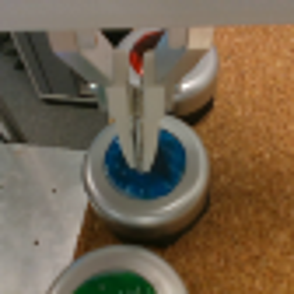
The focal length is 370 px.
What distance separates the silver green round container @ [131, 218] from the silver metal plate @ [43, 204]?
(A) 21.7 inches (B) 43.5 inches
(A) 21.7 inches
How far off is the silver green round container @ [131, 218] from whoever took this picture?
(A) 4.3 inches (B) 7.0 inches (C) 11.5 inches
(B) 7.0 inches
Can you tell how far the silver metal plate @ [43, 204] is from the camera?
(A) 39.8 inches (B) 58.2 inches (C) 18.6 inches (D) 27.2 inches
(D) 27.2 inches
